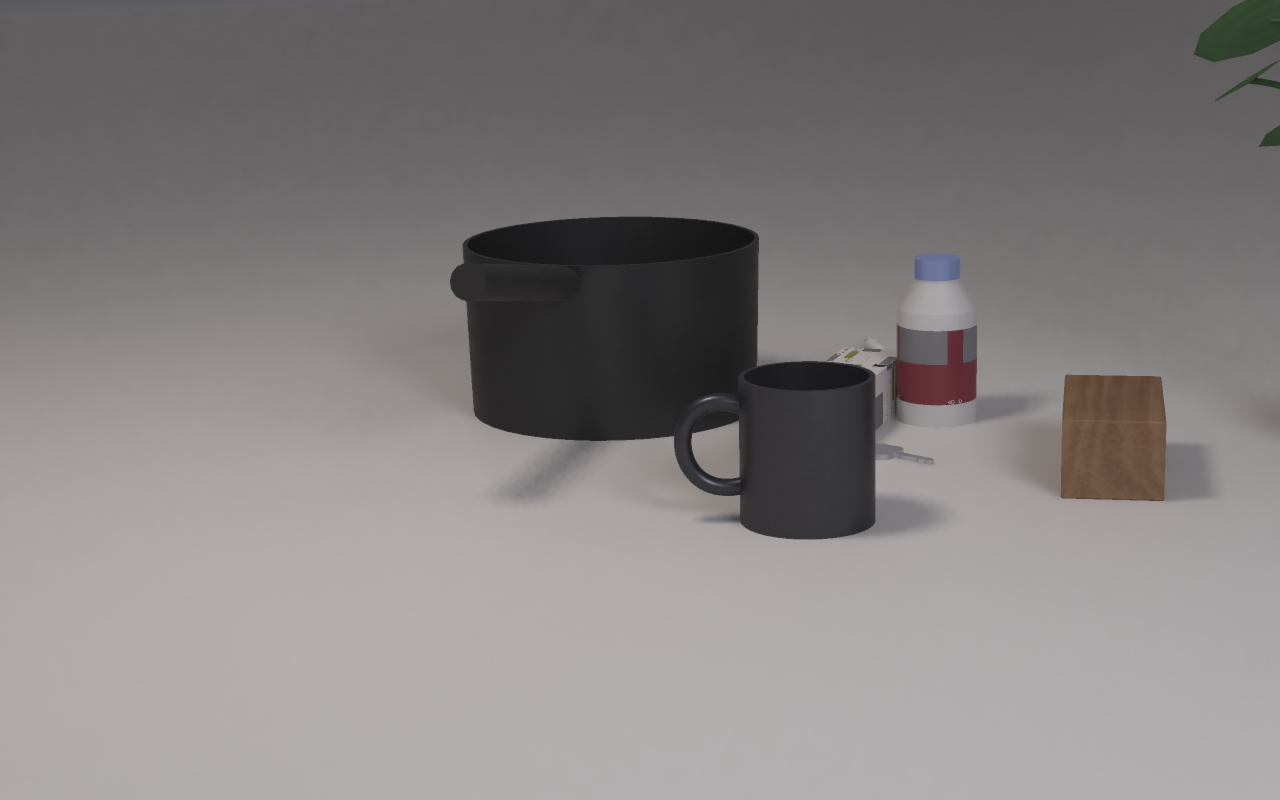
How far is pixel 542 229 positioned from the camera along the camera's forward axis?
1669 millimetres

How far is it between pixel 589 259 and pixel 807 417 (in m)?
0.440

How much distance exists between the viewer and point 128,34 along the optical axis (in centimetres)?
502.3

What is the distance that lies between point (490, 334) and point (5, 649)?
18.79 inches

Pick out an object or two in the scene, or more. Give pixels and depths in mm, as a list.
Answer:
- block (1113,438): 1348 mm
- pot (608,323): 1499 mm

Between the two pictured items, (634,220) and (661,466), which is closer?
(661,466)

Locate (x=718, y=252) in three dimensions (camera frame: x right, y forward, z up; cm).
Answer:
(5.5, 165.1, 10.3)

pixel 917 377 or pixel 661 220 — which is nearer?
pixel 917 377

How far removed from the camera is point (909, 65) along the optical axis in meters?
3.933

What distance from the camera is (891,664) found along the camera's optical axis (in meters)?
1.097

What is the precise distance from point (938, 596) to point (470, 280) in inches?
13.03

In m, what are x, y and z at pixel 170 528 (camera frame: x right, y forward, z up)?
(-0.269, 1.347, -0.074)

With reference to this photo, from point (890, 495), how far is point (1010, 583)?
177 millimetres

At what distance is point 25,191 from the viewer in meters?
2.713

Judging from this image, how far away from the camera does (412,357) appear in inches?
70.13

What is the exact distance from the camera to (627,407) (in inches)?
59.61

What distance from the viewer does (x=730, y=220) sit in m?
2.383

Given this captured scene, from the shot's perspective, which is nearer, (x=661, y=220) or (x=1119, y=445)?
(x=1119, y=445)
